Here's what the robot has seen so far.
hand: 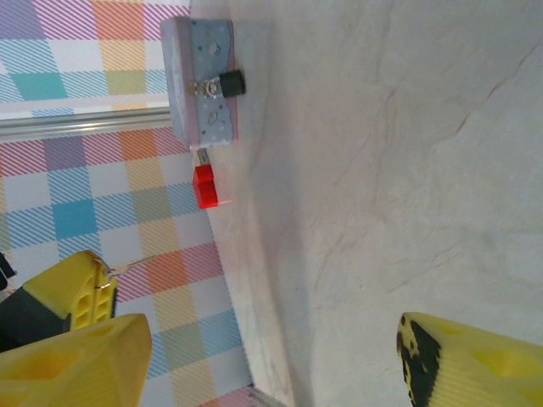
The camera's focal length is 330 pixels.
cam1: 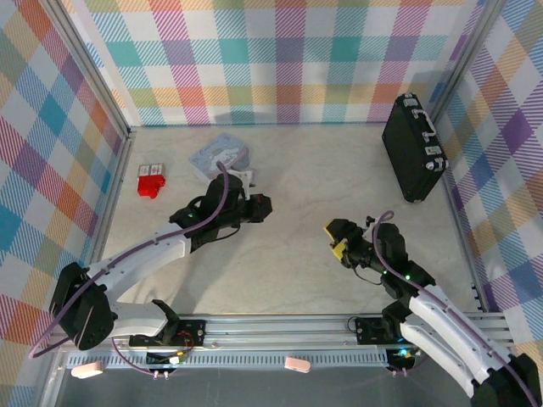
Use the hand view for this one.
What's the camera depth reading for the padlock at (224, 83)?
0.435 m

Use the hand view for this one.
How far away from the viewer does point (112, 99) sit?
0.821 m

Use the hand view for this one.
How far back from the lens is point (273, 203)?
0.426 m

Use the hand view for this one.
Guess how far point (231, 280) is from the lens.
0.704 m

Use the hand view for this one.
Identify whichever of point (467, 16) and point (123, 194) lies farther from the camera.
Point (123, 194)

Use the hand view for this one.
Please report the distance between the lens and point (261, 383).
0.651 m

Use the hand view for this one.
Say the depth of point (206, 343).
0.770 m

